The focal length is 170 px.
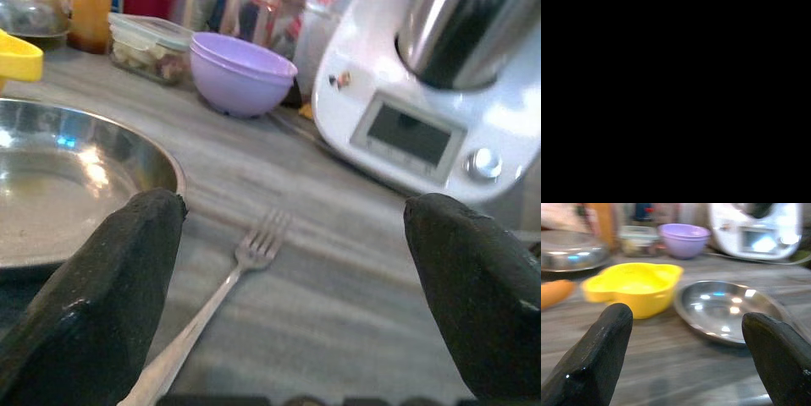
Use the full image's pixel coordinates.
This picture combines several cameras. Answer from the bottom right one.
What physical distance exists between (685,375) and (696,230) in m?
0.460

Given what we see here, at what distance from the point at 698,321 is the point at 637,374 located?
0.375ft

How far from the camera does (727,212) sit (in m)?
0.526

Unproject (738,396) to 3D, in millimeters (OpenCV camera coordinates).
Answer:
(58, 90, 164)

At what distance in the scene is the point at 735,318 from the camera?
268mm

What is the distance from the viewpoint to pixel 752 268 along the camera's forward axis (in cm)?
49.7

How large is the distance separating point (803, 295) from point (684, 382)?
0.354 metres

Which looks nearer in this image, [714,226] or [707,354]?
[707,354]

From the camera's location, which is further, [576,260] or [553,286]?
[576,260]

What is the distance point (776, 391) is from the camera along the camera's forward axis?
0.071 metres

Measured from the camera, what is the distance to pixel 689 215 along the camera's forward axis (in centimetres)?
63.4

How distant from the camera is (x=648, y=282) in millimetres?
281

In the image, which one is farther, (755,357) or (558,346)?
(558,346)

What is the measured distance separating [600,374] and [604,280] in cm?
19.2

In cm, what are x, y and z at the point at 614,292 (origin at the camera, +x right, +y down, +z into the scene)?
(-7.3, -1.3, 19.9)

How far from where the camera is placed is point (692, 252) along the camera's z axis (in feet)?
1.583

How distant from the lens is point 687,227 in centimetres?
53.6
